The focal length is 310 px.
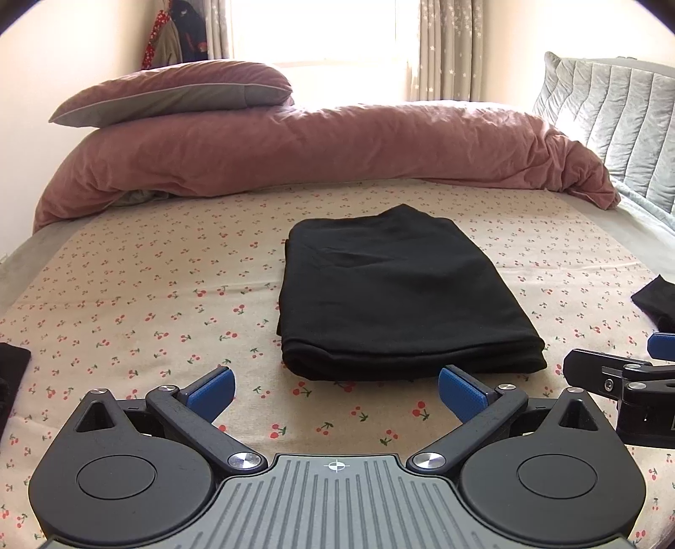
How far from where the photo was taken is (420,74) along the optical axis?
6.162ft

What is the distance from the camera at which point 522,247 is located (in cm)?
44.5

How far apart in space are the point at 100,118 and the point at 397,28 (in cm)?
224.3

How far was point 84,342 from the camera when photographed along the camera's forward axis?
27.2cm

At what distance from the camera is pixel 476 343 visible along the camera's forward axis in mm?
225

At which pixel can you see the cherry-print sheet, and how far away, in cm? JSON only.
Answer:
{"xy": [147, 304], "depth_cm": 32.8}

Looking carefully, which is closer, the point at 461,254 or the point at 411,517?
the point at 411,517

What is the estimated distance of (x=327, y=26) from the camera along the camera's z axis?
175.9cm

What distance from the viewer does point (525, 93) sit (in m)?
1.508

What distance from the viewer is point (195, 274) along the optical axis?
0.380 meters

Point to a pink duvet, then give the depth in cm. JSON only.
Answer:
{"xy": [321, 152], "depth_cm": 57.9}

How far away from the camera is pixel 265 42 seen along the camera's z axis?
71.02 inches

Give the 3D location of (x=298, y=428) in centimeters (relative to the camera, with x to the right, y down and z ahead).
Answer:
(-2.9, 9.8, 21.4)

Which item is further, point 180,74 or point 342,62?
point 342,62

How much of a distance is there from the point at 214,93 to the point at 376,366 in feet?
2.199

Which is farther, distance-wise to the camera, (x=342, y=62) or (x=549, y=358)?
(x=342, y=62)

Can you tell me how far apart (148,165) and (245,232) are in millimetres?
308

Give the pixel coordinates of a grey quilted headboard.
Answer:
[612, 126]

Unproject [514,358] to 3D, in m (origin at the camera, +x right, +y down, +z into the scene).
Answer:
(0.148, 0.055, 0.231)

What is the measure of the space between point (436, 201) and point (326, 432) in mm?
515
